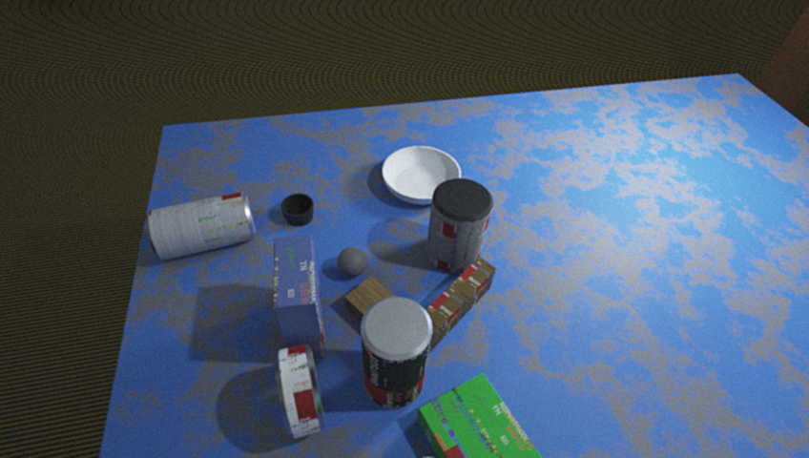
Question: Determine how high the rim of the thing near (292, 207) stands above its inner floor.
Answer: ~23 mm

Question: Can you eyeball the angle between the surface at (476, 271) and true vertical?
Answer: ~90°

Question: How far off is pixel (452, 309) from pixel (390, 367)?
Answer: ~132 mm

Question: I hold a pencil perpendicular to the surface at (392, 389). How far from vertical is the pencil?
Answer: ~90°

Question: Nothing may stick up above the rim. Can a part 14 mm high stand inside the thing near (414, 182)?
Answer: yes

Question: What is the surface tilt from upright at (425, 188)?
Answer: ~90°

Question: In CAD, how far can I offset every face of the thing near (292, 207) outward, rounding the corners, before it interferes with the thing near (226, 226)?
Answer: ~41 mm

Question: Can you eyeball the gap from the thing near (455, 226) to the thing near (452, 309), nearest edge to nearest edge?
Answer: ~11 mm

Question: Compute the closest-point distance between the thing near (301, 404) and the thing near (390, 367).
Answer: ~48 mm

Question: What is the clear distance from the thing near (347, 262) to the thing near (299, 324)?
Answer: ~34 mm

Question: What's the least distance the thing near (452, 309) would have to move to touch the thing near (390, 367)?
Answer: ~5 mm

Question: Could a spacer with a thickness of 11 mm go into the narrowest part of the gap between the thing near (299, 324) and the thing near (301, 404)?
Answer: no

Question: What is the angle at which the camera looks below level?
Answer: ~48°

